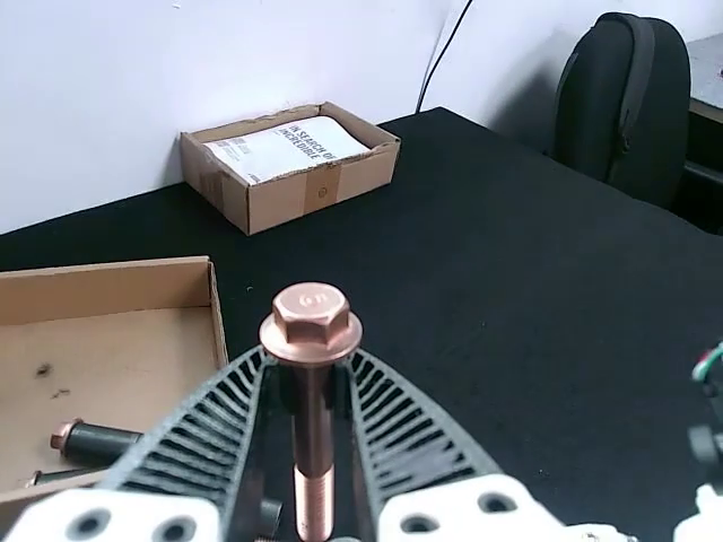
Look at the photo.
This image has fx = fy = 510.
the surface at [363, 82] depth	61.9 centimeters.
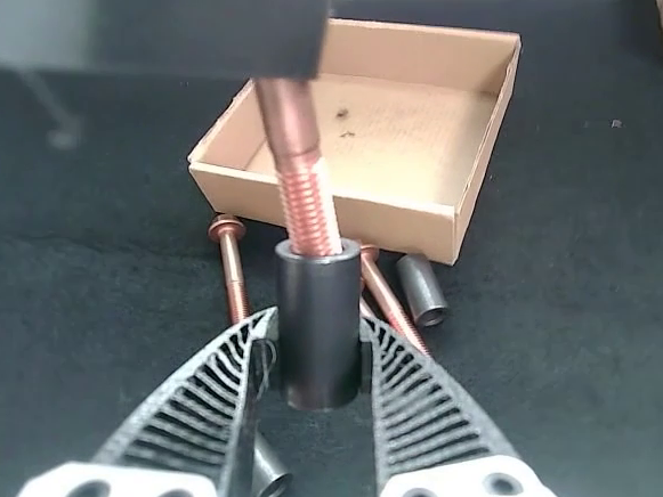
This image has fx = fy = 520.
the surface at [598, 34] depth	38.0 centimeters.
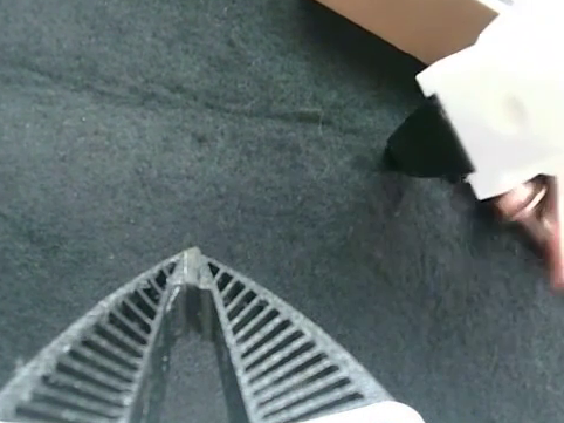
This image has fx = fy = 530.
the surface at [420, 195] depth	19.9 centimeters.
